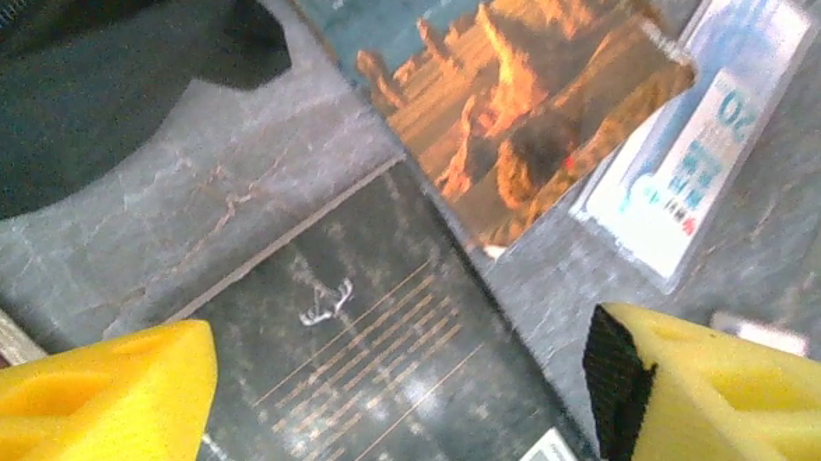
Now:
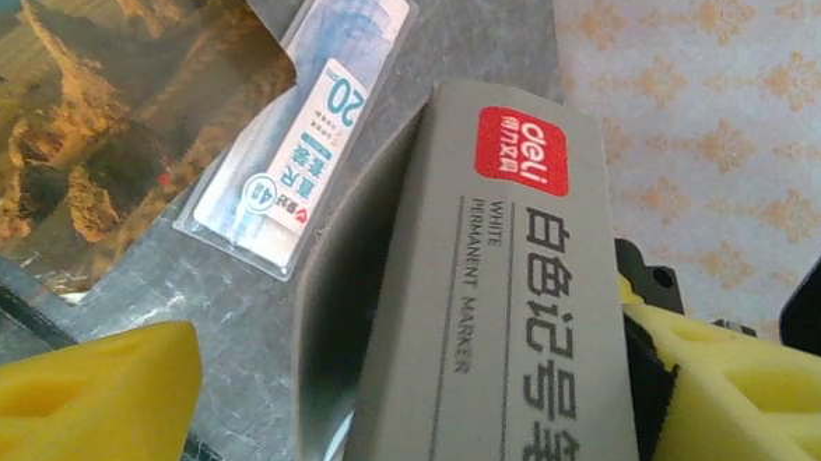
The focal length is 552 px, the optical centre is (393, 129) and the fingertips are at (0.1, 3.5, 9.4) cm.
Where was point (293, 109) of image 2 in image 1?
[683, 116]
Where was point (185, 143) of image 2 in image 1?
[588, 132]
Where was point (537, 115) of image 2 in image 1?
out of view
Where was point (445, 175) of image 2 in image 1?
out of view
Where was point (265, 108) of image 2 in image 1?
[658, 109]
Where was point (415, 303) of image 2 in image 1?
out of view
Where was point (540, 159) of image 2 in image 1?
out of view
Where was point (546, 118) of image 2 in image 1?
out of view
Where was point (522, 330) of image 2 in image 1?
out of view
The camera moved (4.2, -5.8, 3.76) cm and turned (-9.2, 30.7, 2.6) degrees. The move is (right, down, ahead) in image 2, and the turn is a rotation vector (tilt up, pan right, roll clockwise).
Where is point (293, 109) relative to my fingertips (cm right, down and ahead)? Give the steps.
Match in image 1: (683, 116)
Lens distortion: small
With the camera's turn undone = (683, 116) rotated by (9.2, -30.7, -2.6) degrees = (363, 25)
Shift in y = 25 - 109 = -84 px
Pixels from centre = 25 - 129 = -104 px
Depth = (focal length × move down - pixels from centre × move ahead) / shift = (552 × (-5.8) - (-104) × 3.76) / (-84) = (-3201.6 - (-391.04)) / (-84) = -2810.56 / (-84) = 33.5 cm
Right of the camera = (x - centre x) × depth / focal length = (293 - 393) × 33.5 / 552 = -6.1 cm
Down from the camera = (y - centre y) × depth / focal length = (109 - 129) × 33.5 / 552 = -1.2 cm
From the fingertips = (right, down, depth) - fingertips = (-6.1, -1.2, 33.5) - (0.1, 3.5, 9.4) = (-6.2, -4.7, 24.1) cm
Would the fingertips close on that exact spot? no
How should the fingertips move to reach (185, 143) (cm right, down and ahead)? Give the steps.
Match in image 1: (588, 132)
Lens distortion: small
With the camera's turn undone = (588, 132) rotated by (9.2, -30.7, -2.6) degrees = (281, 40)
Shift in y = 40 - 143 = -103 px
Pixels from centre = 40 - 129 = -89 px
Depth = (focal length × move down - pixels from centre × move ahead) / shift = (552 × (-5.8) - (-89) × 3.76) / (-103) = (-3201.6 - (-334.64)) / (-103) = -2866.96 / (-103) = 27.8 cm
Right of the camera = (x - centre x) × depth / focal length = (185 - 393) × 27.8 / 552 = -10.5 cm
Down from the camera = (y - centre y) × depth / focal length = (143 - 129) × 27.8 / 552 = 0.7 cm
From the fingertips = (right, down, depth) - fingertips = (-10.5, 0.7, 27.8) - (0.1, 3.5, 9.4) = (-10.6, -2.8, 18.4) cm
Would the fingertips close on that exact spot? no
